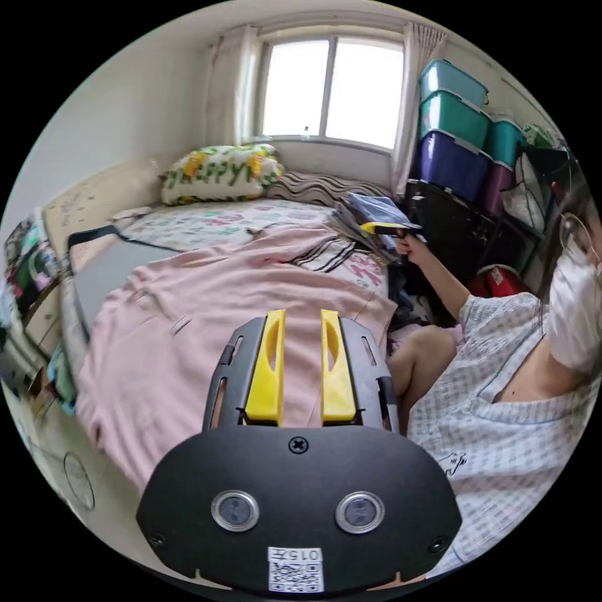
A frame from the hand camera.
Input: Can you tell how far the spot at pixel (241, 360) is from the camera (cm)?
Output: Approximately 8.2 centimeters
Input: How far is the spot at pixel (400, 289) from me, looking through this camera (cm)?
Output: Approximately 71.2 centimeters
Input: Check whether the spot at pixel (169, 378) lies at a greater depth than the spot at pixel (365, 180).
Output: No
